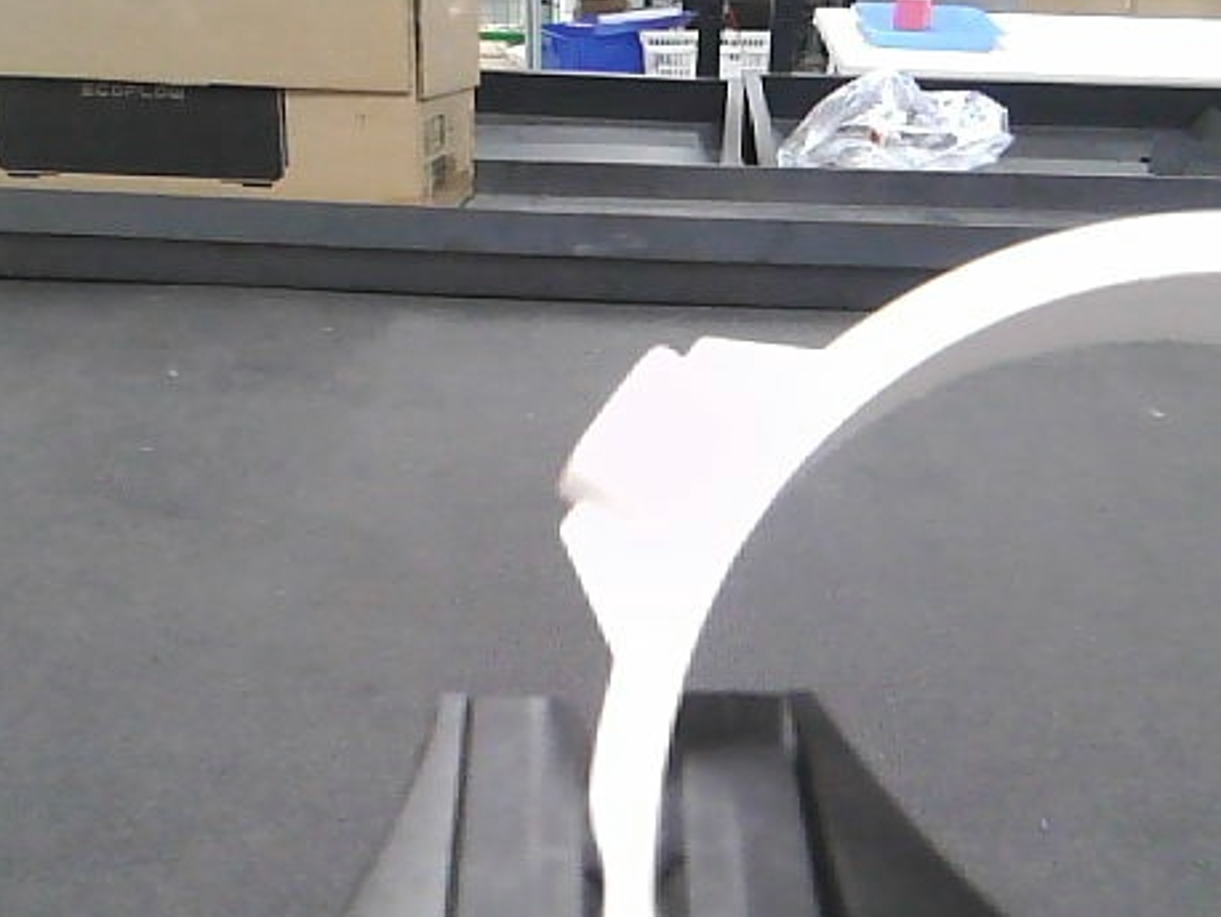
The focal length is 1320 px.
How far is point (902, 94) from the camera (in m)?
1.67
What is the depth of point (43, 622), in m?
0.65
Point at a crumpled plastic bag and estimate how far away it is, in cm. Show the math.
Location: (891, 118)
Edges: (801, 121), (1009, 121)
Apparent span = 1009 - 801 = 208 px
True span ≈ 25.6 cm
Distance = focal length · true span / apparent span = 1320 · 25.6 / 208 = 162.5 cm
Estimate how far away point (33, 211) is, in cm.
105.8
